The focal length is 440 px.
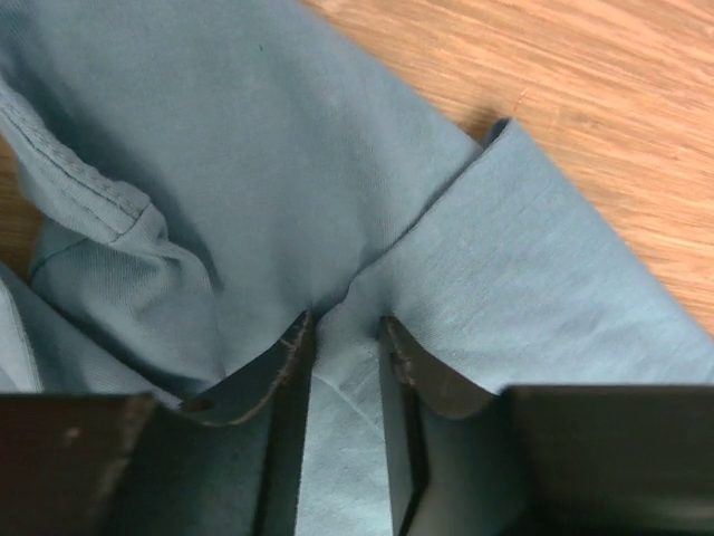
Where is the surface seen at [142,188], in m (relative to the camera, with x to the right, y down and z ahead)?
(-0.057, -0.022, 0.114)

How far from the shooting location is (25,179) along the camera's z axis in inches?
3.75

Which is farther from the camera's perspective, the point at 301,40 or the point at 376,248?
the point at 376,248

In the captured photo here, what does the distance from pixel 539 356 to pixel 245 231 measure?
0.11 metres

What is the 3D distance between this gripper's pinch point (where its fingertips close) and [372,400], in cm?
2.8

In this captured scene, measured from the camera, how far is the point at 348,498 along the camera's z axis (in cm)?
15.6

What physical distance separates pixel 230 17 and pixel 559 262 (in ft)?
0.42

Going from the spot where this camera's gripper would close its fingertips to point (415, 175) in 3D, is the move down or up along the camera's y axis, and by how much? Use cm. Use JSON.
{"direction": "up", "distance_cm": 4.7}

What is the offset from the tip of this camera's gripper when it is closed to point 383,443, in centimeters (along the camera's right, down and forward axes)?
(1.2, 4.4, 0.8)

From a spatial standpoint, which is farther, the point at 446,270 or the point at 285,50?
the point at 446,270

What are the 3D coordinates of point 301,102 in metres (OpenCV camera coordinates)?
(-0.015, -0.045, 0.116)

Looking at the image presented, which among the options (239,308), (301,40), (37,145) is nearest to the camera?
(37,145)

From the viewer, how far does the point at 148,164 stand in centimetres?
11.3

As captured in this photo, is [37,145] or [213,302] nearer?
[37,145]

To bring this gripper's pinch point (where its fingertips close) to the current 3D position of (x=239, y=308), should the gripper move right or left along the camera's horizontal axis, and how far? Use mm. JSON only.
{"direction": "left", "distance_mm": 33}

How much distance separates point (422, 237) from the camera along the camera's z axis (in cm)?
13.7

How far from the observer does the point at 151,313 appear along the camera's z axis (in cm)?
11.6

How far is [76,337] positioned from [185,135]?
0.06m

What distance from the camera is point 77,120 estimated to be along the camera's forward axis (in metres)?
0.10

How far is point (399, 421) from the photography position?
86 mm

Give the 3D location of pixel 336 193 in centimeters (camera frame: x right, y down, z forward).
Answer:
(-0.6, -2.2, 12.8)

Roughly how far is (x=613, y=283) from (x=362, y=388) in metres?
0.10

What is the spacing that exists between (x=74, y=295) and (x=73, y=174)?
0.129 ft

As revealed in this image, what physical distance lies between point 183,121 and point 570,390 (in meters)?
0.11

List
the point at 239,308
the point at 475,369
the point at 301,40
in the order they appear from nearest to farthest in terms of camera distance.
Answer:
1. the point at 301,40
2. the point at 239,308
3. the point at 475,369

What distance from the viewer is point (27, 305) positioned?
0.11m

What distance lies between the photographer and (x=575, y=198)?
14.9 centimetres
